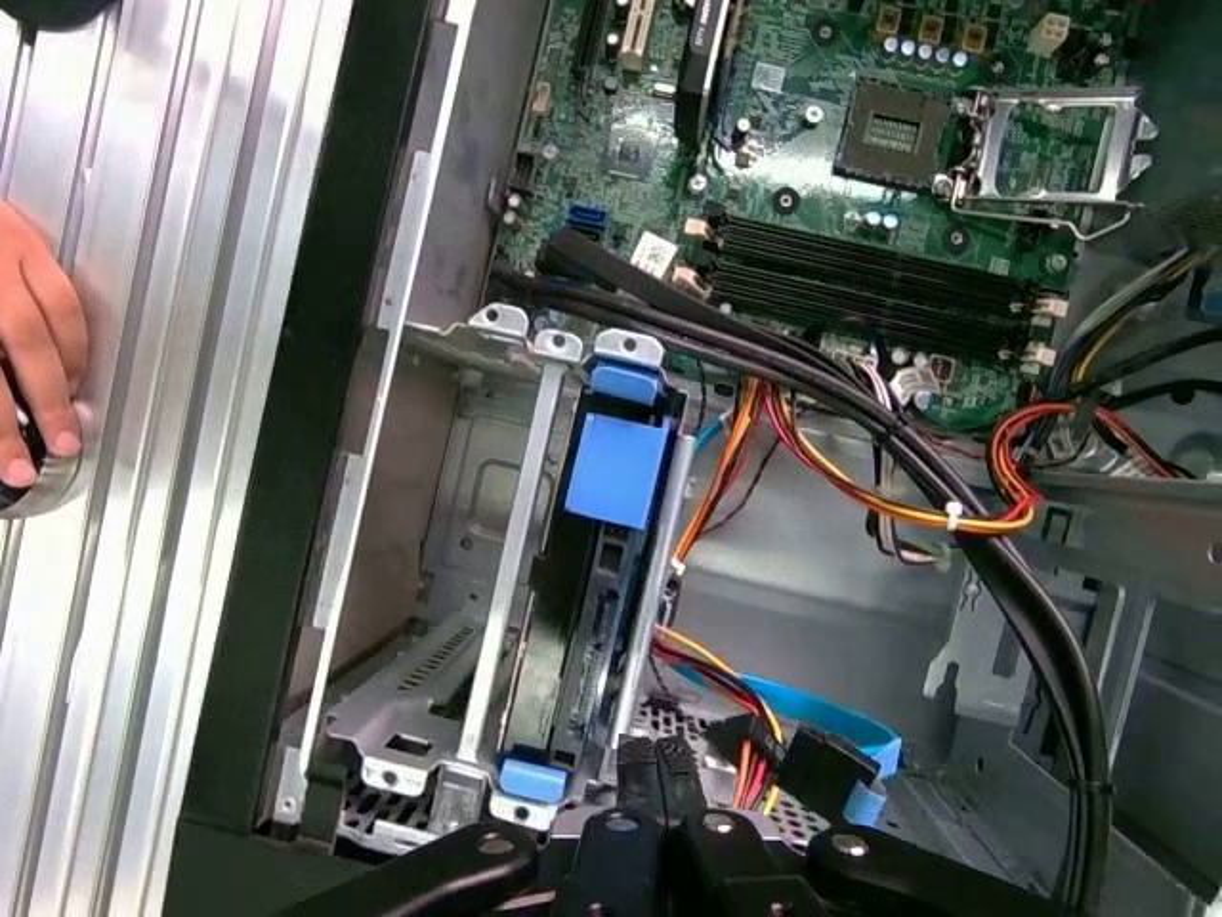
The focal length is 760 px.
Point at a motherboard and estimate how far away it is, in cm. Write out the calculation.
Location: (766, 151)
Edge pixels: (529, 97), (1074, 222)
Apparent span = √((1074 − 529)² + (222 − 97)²) = 559 px
True span ≈ 23.6 cm
Depth = focal length × true span / apparent span = 760 × 23.6 / 559 = 32.1 cm
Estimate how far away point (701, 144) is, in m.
0.326
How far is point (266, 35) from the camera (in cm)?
35.6
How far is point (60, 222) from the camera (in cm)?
36.3
